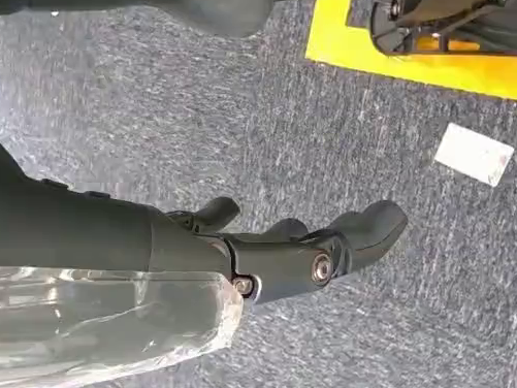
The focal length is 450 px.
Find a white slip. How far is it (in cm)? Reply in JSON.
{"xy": [476, 154], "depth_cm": 56.4}
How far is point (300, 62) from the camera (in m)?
0.703
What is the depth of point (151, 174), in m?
0.931
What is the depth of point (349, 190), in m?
0.671
